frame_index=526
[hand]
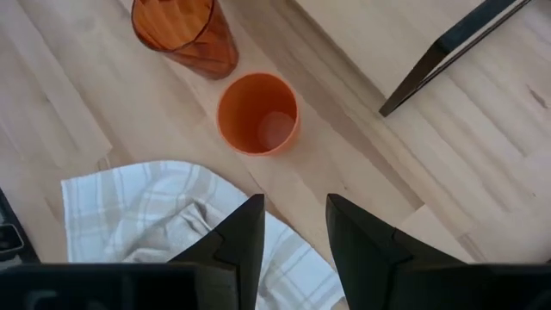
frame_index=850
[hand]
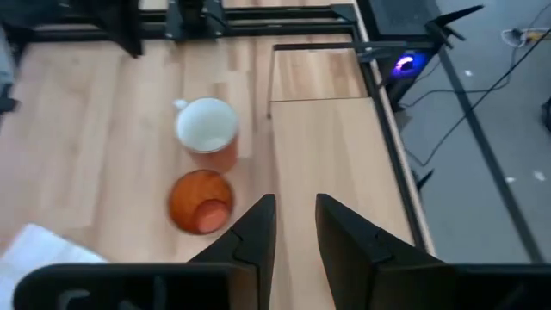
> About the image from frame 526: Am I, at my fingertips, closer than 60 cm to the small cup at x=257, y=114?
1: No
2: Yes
2
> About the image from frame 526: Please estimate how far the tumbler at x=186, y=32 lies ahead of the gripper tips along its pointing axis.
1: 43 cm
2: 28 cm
2
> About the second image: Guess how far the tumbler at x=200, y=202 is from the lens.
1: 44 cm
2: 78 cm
1
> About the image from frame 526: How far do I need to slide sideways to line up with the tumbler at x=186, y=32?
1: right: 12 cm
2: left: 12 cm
2
